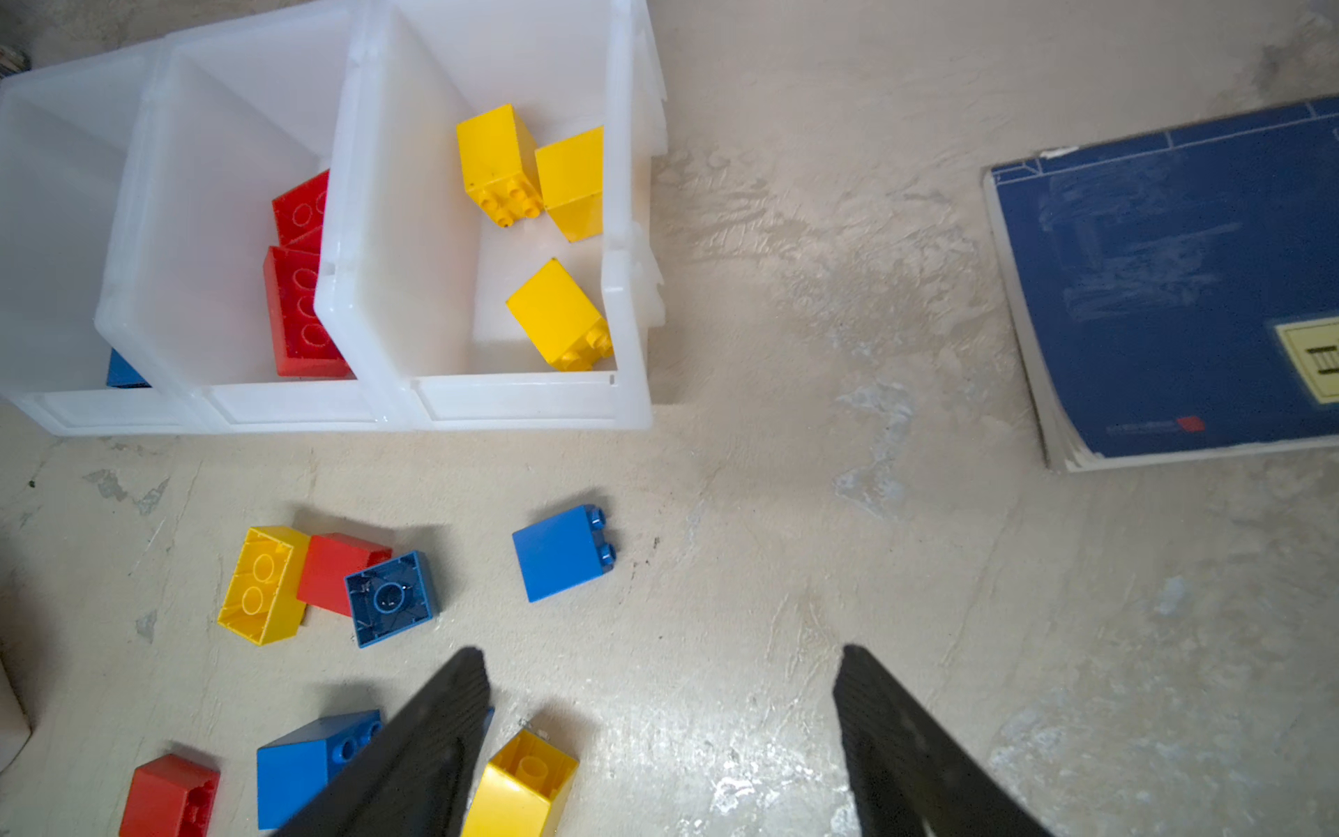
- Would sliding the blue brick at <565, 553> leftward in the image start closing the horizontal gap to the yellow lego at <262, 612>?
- yes
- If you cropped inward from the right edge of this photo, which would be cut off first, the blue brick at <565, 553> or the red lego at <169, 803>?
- the blue brick
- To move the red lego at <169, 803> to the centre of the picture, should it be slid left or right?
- right
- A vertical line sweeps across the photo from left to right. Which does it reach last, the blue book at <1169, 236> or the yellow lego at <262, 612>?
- the blue book
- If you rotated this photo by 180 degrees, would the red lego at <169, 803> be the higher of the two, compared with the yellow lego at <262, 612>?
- yes
